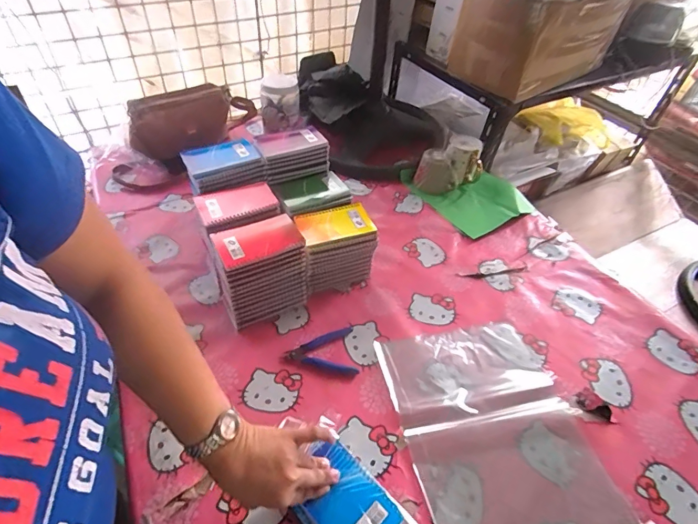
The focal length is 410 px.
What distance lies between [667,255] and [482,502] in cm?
121.8

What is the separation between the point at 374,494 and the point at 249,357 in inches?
11.06

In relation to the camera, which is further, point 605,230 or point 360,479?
point 605,230

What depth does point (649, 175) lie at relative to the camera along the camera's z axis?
1.479 metres

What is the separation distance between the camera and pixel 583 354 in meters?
0.699

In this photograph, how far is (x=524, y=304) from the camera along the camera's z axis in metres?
0.771

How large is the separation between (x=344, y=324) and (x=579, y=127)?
1.100 meters

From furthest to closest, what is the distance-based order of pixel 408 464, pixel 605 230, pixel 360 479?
pixel 605 230 → pixel 408 464 → pixel 360 479

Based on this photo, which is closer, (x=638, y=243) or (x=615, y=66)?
(x=615, y=66)

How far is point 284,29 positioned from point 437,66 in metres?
0.437

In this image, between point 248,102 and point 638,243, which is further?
point 638,243

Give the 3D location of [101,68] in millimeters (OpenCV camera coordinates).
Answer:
(-593, -462, 941)

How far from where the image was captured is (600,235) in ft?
4.449

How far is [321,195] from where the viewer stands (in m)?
0.808

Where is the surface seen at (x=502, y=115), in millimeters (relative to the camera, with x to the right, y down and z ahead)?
(374, -359, 1000)

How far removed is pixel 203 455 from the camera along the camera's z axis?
42.0 cm

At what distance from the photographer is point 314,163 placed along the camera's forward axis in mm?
826

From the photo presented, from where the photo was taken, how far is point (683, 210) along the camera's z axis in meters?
1.476

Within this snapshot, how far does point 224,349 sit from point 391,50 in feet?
3.323

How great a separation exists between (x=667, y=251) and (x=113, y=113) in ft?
5.573

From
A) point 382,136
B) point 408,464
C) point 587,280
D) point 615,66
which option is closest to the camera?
point 408,464

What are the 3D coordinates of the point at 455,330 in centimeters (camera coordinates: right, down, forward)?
(18.2, 11.8, 71.3)

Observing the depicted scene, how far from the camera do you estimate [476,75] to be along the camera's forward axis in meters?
1.007
